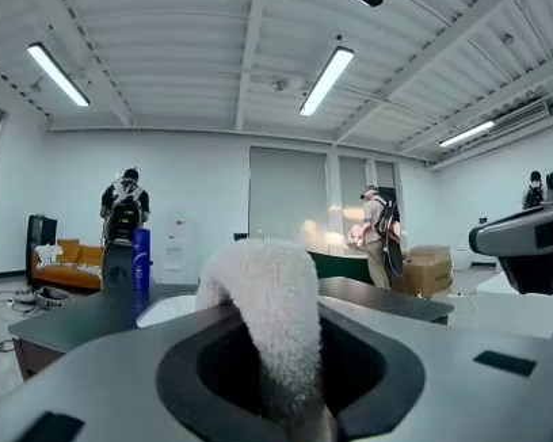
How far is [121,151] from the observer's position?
291.1 cm

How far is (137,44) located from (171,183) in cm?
209.2

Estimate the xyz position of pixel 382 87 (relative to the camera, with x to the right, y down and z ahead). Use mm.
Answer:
(1521, -1884, 2345)

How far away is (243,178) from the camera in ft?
11.491

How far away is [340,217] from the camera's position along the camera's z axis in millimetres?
3951

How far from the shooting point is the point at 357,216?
4067 mm

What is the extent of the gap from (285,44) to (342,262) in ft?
9.618

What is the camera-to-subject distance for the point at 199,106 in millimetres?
2822

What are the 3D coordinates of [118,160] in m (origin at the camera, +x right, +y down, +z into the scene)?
(-2.678, -0.953, 2.897)

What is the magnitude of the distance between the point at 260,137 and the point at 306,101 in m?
1.478

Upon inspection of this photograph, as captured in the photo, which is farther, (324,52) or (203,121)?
(203,121)

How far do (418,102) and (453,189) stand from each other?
284.9 centimetres

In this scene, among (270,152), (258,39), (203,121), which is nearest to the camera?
(258,39)

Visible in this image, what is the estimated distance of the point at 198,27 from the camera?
4.748ft

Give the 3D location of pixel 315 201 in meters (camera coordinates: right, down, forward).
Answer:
(0.753, -0.379, 3.929)

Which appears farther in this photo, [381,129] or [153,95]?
[381,129]

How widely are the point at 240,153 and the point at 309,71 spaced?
1.851m

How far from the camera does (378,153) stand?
425.0 centimetres

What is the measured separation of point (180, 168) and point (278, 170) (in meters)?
1.736

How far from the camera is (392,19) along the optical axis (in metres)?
1.270

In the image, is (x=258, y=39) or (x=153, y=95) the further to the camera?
(x=153, y=95)

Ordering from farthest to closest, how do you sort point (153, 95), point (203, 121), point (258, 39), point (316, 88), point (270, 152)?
point (270, 152), point (203, 121), point (153, 95), point (316, 88), point (258, 39)

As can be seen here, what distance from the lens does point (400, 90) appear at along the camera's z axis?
2.136m
